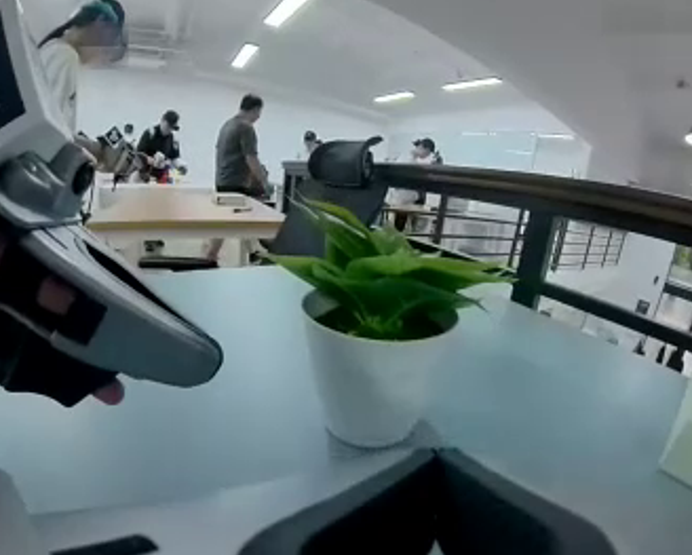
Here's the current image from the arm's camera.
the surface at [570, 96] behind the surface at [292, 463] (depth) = 9 feet
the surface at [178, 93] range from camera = 19 feet
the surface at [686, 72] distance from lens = 7 feet
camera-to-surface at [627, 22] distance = 7 feet
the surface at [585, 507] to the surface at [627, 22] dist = 15 feet
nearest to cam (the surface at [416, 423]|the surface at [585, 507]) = the surface at [585, 507]
